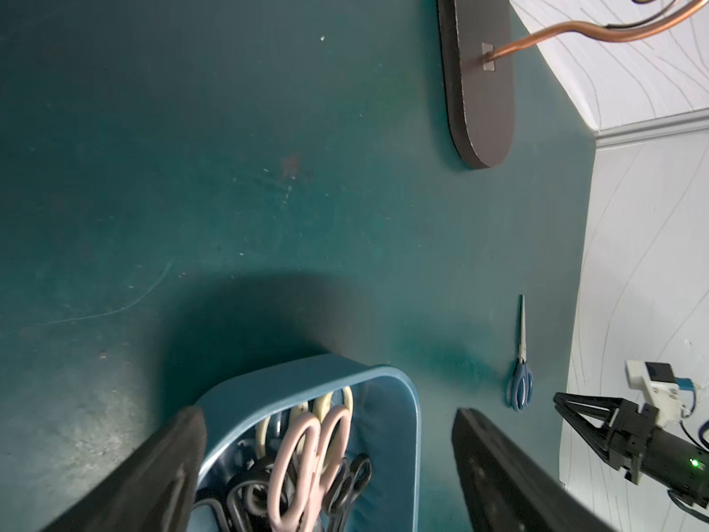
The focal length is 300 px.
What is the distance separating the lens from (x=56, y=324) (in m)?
0.131

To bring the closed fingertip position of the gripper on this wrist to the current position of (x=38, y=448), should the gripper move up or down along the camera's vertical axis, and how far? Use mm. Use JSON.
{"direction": "down", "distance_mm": 33}

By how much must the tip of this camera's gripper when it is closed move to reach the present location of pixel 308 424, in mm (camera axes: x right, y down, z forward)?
(-22, 44, 90)

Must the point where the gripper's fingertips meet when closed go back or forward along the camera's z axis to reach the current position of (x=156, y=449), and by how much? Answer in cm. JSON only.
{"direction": "back", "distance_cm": 2.8}

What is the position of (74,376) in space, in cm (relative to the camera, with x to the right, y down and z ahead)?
(-13.9, 5.1, 13.7)

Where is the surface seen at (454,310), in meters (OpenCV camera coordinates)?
(0.114, 0.047, 0.355)

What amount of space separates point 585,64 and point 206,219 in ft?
2.083

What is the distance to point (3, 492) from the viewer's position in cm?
12.4

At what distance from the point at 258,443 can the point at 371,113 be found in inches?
9.77

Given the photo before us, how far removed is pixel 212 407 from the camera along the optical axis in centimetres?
15.1

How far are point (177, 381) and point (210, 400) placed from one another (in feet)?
0.091

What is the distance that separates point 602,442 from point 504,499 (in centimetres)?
46.9

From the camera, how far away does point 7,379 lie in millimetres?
122

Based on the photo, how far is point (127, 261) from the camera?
0.484 ft

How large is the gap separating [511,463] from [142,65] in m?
0.218

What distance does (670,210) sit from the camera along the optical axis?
59.9cm

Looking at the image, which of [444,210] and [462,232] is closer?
[444,210]

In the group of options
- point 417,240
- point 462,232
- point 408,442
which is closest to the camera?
point 408,442

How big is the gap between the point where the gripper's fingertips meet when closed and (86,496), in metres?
0.061

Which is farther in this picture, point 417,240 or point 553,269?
point 553,269

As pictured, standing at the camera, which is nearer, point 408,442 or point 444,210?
point 408,442

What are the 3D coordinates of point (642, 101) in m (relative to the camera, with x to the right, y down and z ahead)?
(0.526, -0.284, 0.584)

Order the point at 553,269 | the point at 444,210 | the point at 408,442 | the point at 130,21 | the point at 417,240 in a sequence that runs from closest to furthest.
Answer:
the point at 130,21 < the point at 408,442 < the point at 417,240 < the point at 444,210 < the point at 553,269

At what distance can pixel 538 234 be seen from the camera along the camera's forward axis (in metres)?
0.499

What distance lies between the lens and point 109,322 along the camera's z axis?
0.474 ft

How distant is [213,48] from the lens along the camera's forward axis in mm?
167

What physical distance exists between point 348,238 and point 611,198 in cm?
68.6
